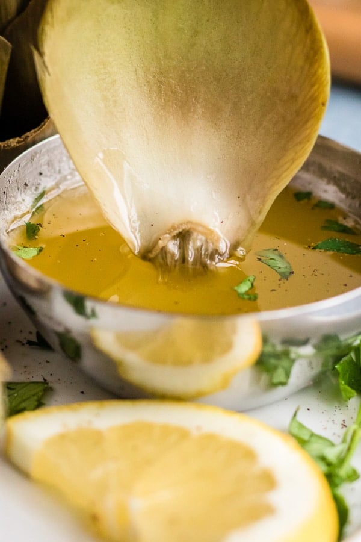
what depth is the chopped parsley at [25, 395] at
roughly 24.2 centimetres
